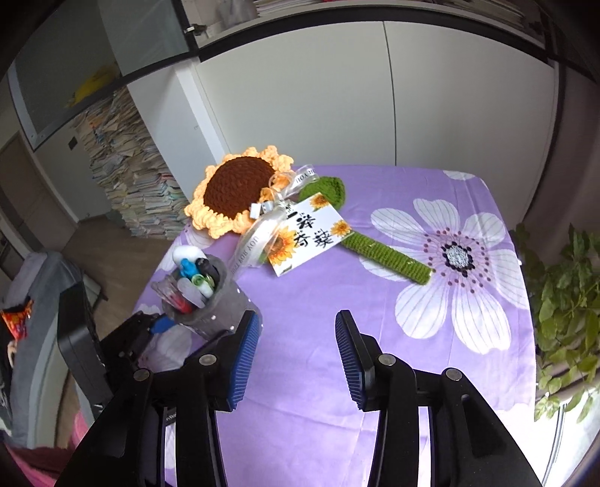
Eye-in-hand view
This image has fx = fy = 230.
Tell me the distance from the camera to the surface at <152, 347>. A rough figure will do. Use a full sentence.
Seen from the camera, the surface at <152, 347> lies at a depth of 27 cm.
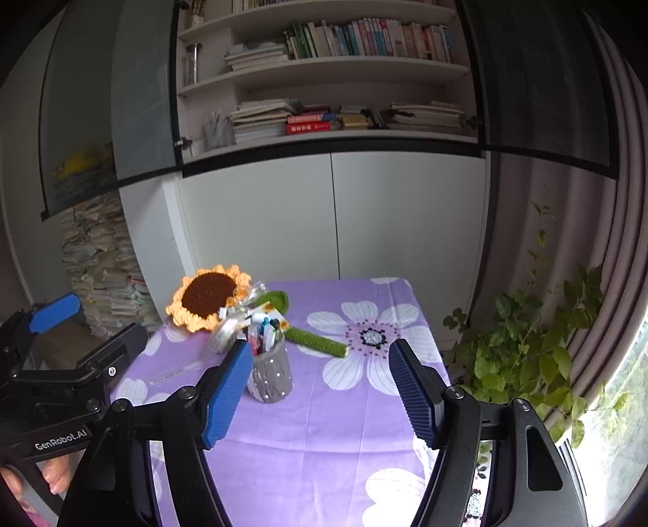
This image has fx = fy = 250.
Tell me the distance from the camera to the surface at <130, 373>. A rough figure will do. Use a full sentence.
Seen from the camera, the surface at <130, 373> lies at a depth of 36 cm.
